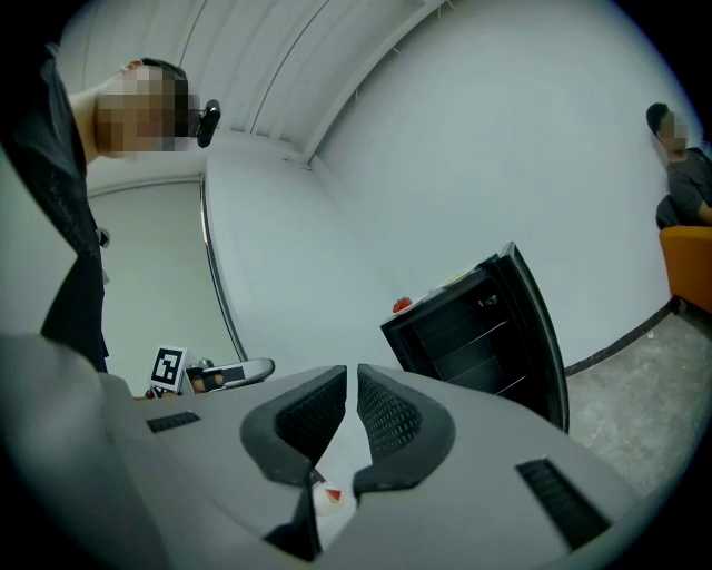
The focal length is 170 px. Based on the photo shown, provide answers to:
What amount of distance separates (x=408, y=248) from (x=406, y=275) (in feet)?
0.630

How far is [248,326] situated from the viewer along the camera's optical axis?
0.620 meters

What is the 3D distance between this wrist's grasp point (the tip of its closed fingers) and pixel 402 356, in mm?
428

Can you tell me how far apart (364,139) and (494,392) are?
74.31 inches

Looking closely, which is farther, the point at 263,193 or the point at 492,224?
the point at 263,193

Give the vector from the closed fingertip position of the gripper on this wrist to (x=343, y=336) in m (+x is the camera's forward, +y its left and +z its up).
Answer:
(0.776, 0.068, -0.230)

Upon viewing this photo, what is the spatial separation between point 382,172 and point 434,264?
2.579 feet

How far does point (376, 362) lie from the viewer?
3.042 ft

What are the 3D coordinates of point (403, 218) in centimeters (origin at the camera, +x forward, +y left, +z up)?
(110.6, -32.3, 46.0)

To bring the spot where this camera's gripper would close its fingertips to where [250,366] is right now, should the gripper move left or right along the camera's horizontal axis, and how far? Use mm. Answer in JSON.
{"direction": "left", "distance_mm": 157}

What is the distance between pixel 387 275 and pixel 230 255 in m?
1.035

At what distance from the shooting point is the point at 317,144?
1.371 meters

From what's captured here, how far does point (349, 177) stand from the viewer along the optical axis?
1.318 meters

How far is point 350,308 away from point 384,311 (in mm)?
290

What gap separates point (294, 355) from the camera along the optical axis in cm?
67.8

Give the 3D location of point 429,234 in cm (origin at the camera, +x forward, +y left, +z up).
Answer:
(101.1, -47.2, 32.5)

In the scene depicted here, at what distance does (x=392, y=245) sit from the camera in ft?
3.961

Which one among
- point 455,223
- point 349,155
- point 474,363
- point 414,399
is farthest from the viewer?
point 349,155

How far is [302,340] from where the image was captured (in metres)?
0.736

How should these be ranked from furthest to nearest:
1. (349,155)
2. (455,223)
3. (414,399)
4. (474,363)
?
(349,155)
(455,223)
(474,363)
(414,399)

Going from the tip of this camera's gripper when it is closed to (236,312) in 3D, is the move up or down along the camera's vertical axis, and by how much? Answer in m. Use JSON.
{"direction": "down", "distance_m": 0.064}

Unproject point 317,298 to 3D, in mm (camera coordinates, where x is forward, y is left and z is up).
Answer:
(901, 215, -79)

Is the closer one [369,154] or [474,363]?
[474,363]

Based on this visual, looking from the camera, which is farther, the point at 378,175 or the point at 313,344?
the point at 378,175

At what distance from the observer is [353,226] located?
139.7 cm

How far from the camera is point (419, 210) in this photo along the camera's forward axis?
101.7 cm

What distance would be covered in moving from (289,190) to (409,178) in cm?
92.2
